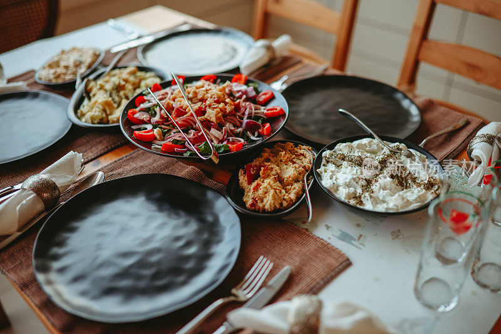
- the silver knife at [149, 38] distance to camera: 121.4 cm
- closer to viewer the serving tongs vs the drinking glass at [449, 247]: The drinking glass
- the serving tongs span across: 3.3 cm
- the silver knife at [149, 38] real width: 1.6 cm
